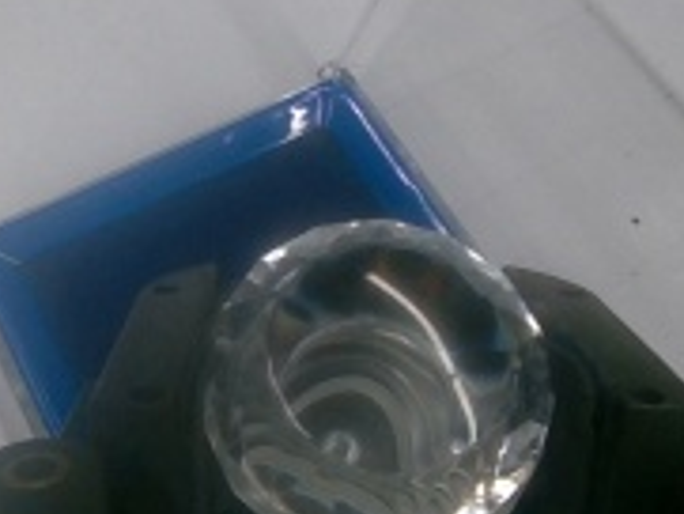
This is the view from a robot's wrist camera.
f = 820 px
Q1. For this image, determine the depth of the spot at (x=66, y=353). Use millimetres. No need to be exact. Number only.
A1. 142

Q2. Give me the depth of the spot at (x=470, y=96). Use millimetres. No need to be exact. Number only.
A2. 195

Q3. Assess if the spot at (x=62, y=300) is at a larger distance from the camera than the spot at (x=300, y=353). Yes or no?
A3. yes

